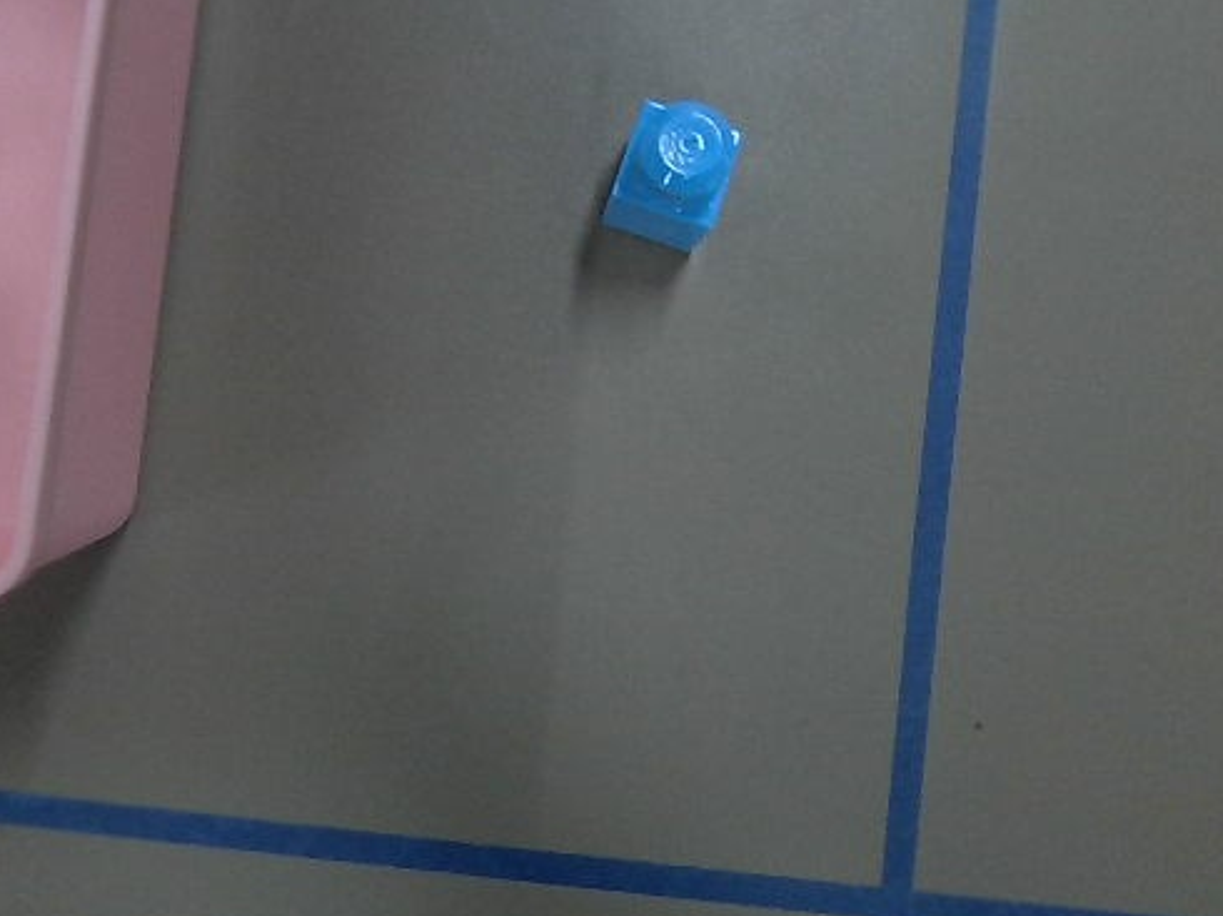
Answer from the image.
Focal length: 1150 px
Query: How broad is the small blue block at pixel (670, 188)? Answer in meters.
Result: 0.031 m.
